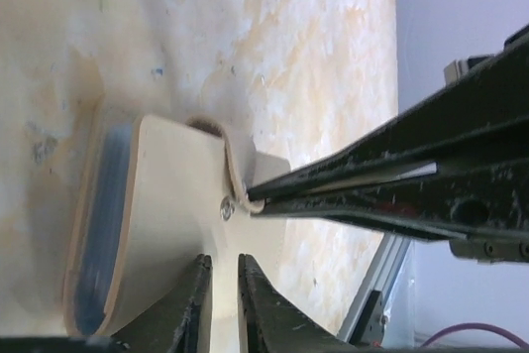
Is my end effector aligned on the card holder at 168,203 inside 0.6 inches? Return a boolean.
false
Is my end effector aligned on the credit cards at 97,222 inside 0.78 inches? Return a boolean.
false
